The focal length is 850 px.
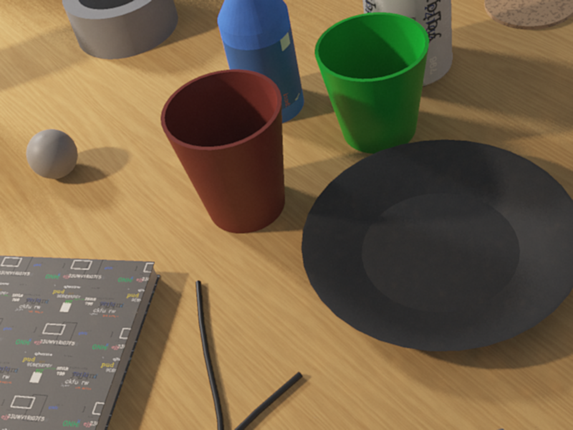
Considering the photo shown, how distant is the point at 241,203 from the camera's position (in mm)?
627

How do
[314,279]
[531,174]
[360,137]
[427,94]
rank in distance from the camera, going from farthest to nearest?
[427,94], [360,137], [531,174], [314,279]

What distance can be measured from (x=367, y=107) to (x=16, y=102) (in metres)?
0.369

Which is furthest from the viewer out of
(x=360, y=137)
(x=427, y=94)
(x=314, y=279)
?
(x=427, y=94)

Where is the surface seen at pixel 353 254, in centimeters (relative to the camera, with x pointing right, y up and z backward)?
(4.9, -2.9, -61.8)

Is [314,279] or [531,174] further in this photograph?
[531,174]

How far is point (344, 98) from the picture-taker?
0.652 metres

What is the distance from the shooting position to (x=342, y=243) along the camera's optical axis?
2.044 ft

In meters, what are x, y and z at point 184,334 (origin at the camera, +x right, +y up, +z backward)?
(-0.073, -0.085, -0.601)

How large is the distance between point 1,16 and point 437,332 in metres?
0.640

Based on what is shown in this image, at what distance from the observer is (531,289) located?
0.567 m

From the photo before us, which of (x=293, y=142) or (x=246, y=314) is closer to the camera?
(x=246, y=314)

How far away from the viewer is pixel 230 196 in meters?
0.619

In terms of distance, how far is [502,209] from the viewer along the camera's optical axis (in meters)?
0.627

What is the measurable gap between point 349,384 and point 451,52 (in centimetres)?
33.5

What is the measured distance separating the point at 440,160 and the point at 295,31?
0.814 feet

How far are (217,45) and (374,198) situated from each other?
27.7 cm

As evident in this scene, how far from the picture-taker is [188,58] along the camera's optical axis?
829 mm

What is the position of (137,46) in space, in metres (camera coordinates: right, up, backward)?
(-0.148, 0.167, -0.841)

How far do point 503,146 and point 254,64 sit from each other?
0.695 ft

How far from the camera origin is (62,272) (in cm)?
63.7

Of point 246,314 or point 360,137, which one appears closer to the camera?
point 246,314

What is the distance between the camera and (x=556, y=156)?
2.174 feet
